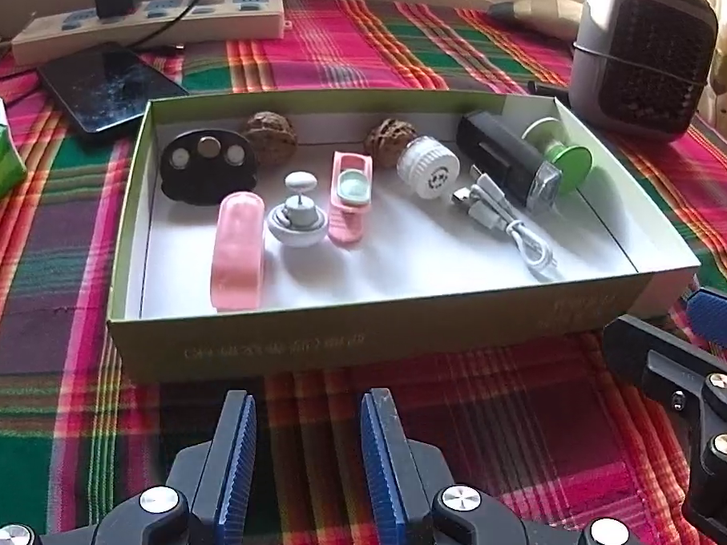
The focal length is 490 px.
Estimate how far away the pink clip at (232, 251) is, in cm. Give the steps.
Real size ≈ 1.8 cm
Opposite edges: (214, 250), (263, 253)
Size in the image = √((263 - 214)² + (253 - 250)²) = 49 px
Depth = focal length · real size / size in the image = 490 · 1.8 / 49 = 18.0 cm
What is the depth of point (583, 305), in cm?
17.1
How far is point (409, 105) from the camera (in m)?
0.259
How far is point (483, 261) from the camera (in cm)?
21.3
